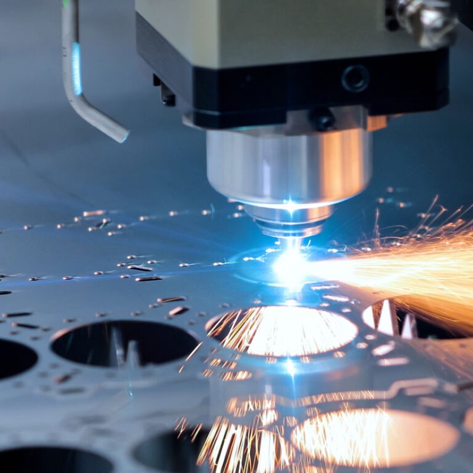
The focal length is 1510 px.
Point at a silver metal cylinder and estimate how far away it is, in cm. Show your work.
Pixel: (289, 175)
Edges: (207, 175), (371, 173)
Size in pixels = √((371 − 207)² + (175 − 173)²) = 164 px
Actual size ≈ 6.0 cm
Depth = focal length × actual size / size in pixels = 1510 × 6.0 / 164 = 55.2 cm
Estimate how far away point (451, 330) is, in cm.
59.9
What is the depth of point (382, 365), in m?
0.550
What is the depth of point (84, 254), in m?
0.667
